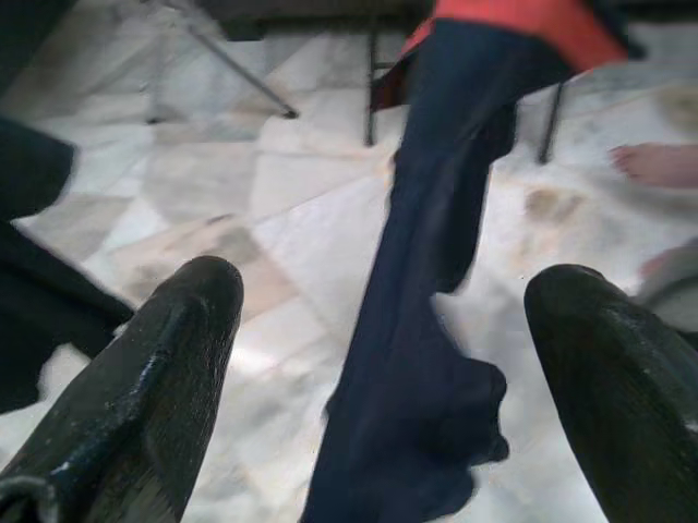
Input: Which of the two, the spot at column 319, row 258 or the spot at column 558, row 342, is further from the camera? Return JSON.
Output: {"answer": "spot at column 319, row 258"}
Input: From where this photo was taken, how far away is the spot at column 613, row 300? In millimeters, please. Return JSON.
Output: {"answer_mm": 77}
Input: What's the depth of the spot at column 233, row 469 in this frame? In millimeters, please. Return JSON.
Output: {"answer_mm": 779}
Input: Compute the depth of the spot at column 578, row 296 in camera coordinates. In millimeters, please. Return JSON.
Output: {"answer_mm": 82}
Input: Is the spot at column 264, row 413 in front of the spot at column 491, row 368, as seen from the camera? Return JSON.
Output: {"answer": false}
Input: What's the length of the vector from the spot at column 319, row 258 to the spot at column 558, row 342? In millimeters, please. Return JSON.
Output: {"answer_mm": 875}
